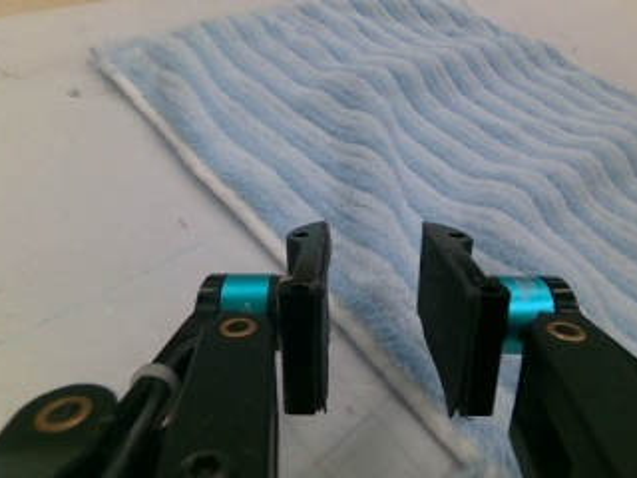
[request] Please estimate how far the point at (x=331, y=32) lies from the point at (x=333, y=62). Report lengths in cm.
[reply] My estimate is 3.9 cm.
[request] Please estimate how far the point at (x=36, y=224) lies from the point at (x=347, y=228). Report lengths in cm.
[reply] My estimate is 11.0 cm.
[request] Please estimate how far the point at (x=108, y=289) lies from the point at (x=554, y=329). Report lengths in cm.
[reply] My estimate is 12.5 cm.
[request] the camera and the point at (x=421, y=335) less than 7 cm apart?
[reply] No.
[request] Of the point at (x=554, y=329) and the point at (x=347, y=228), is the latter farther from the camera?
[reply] Yes.
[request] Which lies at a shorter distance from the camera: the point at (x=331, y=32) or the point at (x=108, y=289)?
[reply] The point at (x=108, y=289) sits closer.
